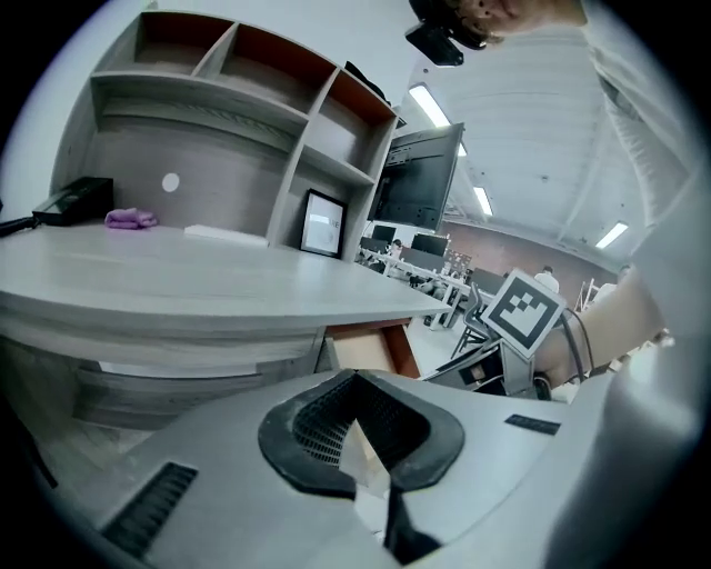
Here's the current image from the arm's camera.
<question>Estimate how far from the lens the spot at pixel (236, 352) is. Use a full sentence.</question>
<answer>The spot at pixel (236, 352) lies at roughly 14.0 centimeters from the camera.</answer>
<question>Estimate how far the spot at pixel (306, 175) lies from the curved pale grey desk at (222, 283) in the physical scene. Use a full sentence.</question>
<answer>In the real scene, the curved pale grey desk at (222, 283) and the spot at pixel (306, 175) are separated by 48.7 centimeters, point to point.</answer>
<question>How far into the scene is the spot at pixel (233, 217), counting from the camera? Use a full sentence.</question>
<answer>The spot at pixel (233, 217) appears at a camera distance of 38.8 centimeters.</answer>
